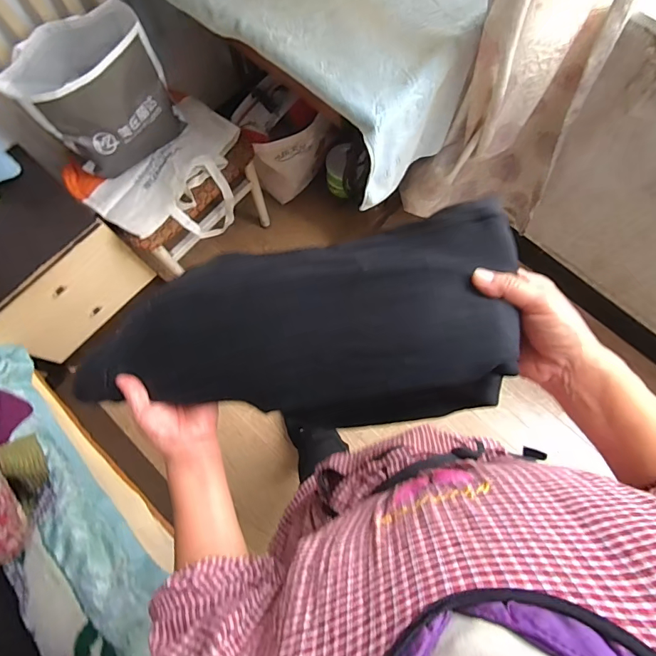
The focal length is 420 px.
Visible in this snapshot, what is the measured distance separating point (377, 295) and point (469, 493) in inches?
6.97

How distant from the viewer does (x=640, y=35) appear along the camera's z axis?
748 millimetres

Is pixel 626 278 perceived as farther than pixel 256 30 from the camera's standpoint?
Yes

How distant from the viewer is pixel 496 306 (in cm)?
33.8

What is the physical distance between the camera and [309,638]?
9.52 inches

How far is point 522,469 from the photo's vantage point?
0.315 meters

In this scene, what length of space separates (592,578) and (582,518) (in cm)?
4.5

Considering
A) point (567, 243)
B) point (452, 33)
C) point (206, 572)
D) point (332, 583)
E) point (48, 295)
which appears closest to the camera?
point (332, 583)

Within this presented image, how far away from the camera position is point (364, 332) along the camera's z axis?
0.381 m

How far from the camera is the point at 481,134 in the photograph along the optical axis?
3.205 ft

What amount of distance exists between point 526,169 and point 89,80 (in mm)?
1055

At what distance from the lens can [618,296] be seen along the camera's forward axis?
1.263 metres

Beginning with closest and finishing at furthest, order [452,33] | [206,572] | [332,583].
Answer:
[332,583] < [206,572] < [452,33]

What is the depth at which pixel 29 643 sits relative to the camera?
2.479ft

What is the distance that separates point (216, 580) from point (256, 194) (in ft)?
3.765

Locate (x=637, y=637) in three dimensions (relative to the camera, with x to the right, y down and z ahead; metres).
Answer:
(0.129, 0.129, 0.176)

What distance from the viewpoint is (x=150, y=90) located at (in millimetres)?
985

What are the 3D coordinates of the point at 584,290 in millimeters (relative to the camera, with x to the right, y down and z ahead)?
(810, -120, 1331)

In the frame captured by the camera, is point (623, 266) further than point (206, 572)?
Yes

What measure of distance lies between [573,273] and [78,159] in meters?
1.444

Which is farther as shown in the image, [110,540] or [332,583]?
[110,540]

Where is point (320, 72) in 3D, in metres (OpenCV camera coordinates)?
(-0.013, -0.467, 0.769)
